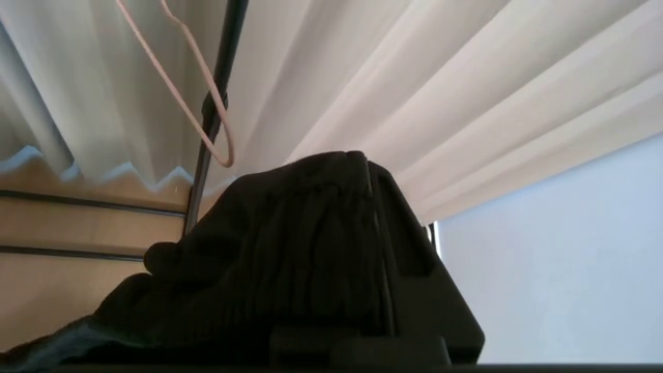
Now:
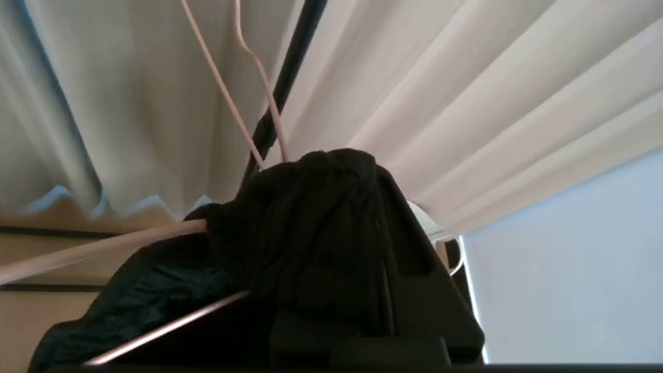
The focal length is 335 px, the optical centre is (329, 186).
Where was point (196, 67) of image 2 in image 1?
[157, 36]
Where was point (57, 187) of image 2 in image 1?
[27, 147]
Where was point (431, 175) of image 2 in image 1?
[403, 161]
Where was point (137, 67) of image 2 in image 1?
[95, 32]
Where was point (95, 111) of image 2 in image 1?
[57, 74]
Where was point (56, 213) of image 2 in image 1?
[26, 176]
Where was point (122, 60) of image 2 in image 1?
[79, 23]
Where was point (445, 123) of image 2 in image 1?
[414, 110]
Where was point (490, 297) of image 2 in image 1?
[457, 284]
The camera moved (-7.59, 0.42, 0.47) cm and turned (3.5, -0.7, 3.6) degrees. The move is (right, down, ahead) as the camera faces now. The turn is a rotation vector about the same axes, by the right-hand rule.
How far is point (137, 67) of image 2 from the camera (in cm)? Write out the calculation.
In image 1: (95, 32)
Lens distortion: small
Corrected for the turn = (95, 32) rotated by (-3.5, 0.7, -3.6) degrees = (98, 72)
Shift in x = 98 - 137 = -39 px
Pixels from centre = 98 - 329 = -231 px
Depth = (focal length * move right - pixels from centre * move ahead) / shift = (335 * (-7.59) - (-231) * 0.47) / (-39) = (-2542.65 - (-108.57)) / (-39) = -2434.08 / (-39) = 62.4 cm
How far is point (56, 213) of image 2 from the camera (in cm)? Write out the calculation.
In image 1: (26, 176)
Lens distortion: small
Corrected for the turn = (26, 176) rotated by (-3.5, 0.7, -3.6) degrees = (33, 215)
Shift in x = 33 - 56 = -23 px
Pixels from centre = 33 - 329 = -296 px
Depth = (focal length * move right - pixels from centre * move ahead) / shift = (335 * (-7.59) - (-296) * 0.47) / (-23) = (-2542.65 - (-139.12)) / (-23) = -2403.53 / (-23) = 104.5 cm
